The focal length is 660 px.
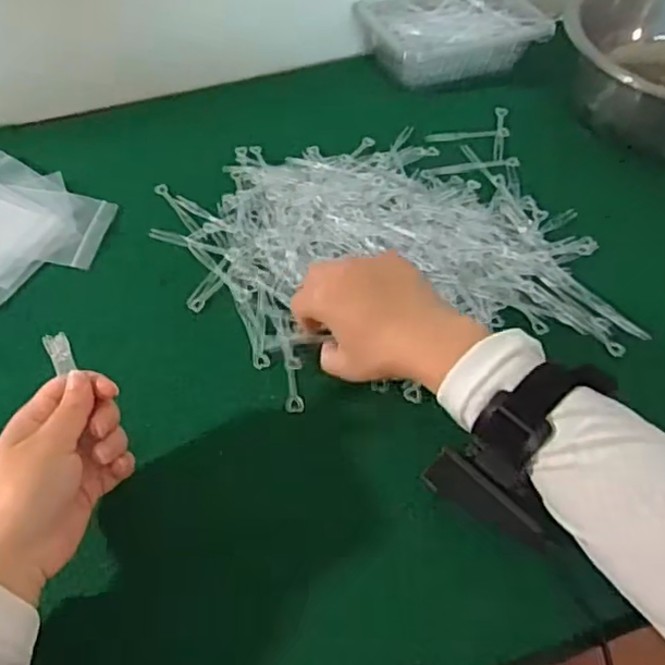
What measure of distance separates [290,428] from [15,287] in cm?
25.1

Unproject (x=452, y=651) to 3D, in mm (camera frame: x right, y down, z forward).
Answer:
(64, 177, 384)

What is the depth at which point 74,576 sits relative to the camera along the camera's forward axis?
0.371 meters

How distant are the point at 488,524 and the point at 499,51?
0.516 meters

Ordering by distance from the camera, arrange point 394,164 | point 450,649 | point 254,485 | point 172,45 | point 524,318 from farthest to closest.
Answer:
point 172,45
point 394,164
point 524,318
point 254,485
point 450,649

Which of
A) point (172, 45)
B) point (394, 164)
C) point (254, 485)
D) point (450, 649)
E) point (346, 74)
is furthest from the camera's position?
point (172, 45)

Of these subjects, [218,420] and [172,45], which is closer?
[218,420]

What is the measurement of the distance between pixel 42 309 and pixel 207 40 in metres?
0.595

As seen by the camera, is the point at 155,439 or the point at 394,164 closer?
the point at 155,439

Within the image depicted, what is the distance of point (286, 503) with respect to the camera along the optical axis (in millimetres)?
421

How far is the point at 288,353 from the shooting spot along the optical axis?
48.8 centimetres

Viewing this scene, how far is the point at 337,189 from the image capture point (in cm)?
58.8

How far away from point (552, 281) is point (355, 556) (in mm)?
283

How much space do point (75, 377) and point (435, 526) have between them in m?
0.230

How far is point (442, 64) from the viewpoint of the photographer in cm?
67.9

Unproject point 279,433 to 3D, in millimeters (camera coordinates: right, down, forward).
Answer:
(-38, 69, 453)

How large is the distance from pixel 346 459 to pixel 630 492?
0.164 metres

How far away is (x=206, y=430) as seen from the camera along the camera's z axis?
1.464 ft

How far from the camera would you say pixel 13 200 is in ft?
1.821

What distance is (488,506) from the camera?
39.9cm

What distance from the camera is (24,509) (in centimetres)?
32.3

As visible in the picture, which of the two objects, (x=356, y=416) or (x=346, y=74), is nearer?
(x=356, y=416)

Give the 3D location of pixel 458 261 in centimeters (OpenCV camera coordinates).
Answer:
(9.9, -5.7, 55.2)
